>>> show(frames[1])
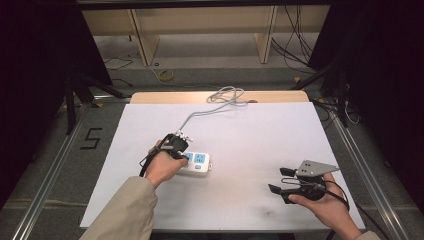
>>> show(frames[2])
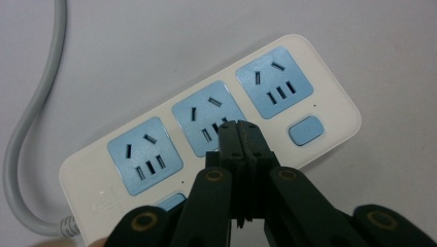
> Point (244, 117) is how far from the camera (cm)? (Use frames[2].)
12.7 centimeters
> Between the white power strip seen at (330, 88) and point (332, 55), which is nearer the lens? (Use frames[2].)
the white power strip seen at (330, 88)
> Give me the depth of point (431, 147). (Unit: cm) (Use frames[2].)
14.9 centimeters
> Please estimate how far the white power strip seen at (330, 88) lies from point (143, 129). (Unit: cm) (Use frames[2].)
11.0 centimeters
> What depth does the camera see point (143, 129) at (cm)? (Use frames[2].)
12.8 centimeters
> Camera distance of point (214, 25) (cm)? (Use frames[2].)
17.2 centimeters
